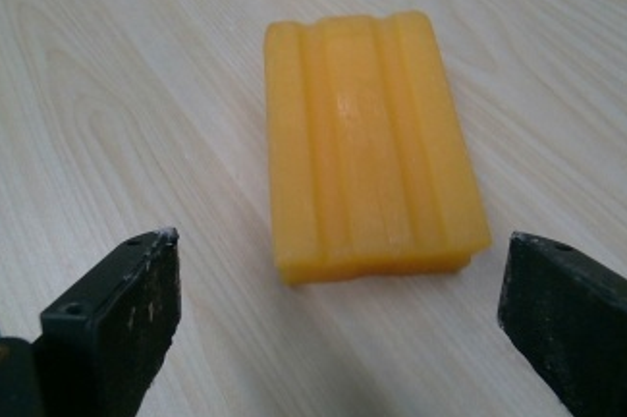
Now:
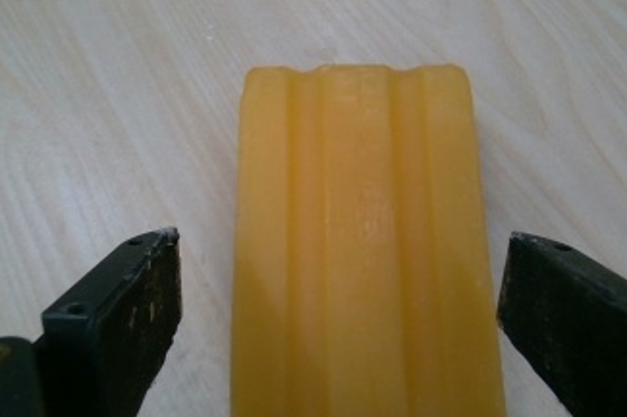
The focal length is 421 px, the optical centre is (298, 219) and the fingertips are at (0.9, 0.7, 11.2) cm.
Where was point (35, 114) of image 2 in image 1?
[98, 88]
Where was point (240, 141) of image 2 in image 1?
[265, 88]
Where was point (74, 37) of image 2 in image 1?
[126, 35]
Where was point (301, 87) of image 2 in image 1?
[308, 37]
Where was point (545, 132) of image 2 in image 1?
[495, 70]
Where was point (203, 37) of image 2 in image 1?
[226, 28]
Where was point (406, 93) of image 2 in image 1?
[386, 36]
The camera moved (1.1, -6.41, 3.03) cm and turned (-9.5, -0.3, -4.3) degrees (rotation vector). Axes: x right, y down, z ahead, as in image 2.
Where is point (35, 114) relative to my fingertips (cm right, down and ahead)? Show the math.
Same point in image 1: (98, 88)
Lens distortion: small
Corrected for the turn = (98, 88) rotated by (9.5, 0.3, 4.3) degrees = (100, -9)
Shift in y = -9 − 114 = -123 px
Pixels from centre = -9 − 219 = -228 px
Depth = (focal length × move down − pixels from centre × move ahead) ÷ shift = (421 × (-6.41) − (-228) × 3.03) ÷ (-123) = (-2698.61 − (-690.84)) ÷ (-123) = -2007.77 ÷ (-123) = 16.3 cm
Right of the camera = (x − centre x) × depth ÷ focal length = (35 − 298) × 16.3 ÷ 421 = -10.2 cm
Down from the camera = (y − centre y) × depth ÷ focal length = (114 − 219) × 16.3 ÷ 421 = -4.1 cm
From the fingertips = (right, down, depth) − fingertips = (-10.2, -4.1, 16.3) − (0.9, 0.7, 11.2) = (-11.1, -4.8, 5.1) cm
Between the fingers? no
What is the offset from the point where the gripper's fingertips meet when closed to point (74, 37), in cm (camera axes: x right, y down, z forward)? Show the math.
Same point in image 1: (126, 35)
Lens distortion: small
Corrected for the turn = (126, 35) rotated by (9.5, 0.3, 4.3) degrees = (130, -69)
Shift in y = -69 − 37 = -106 px
Pixels from centre = -69 − 219 = -288 px
Depth = (focal length × move down − pixels from centre × move ahead) ÷ shift = (421 × (-6.41) − (-288) × 3.03) ÷ (-106) = (-2698.61 − (-872.64)) ÷ (-106) = -1825.97 ÷ (-106) = 17.2 cm
Right of the camera ≈ -9.2 cm
Down from the camera ≈ -7.6 cm
From the fingertips = (right, down, depth) − fingertips = (-9.2, -7.6, 17.2) − (0.9, 0.7, 11.2) = (-10.1, -8.3, 6.0) cm
Between the fingers? no
